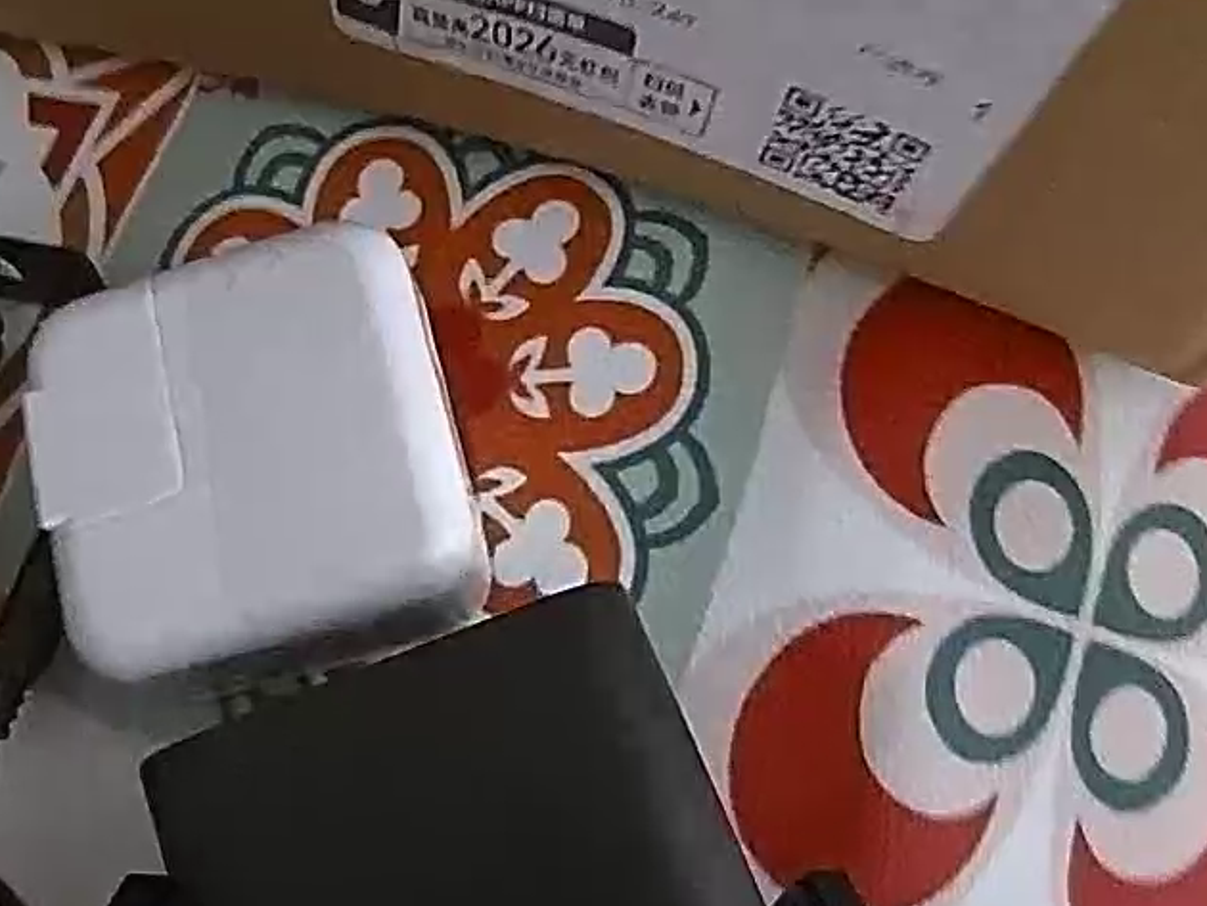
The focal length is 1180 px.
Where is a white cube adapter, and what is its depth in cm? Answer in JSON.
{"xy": [257, 449], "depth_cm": 11.8}
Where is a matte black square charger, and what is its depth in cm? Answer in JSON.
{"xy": [449, 851], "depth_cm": 10.2}
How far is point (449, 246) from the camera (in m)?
0.15
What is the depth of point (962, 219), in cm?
12.0
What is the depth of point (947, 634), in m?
0.13
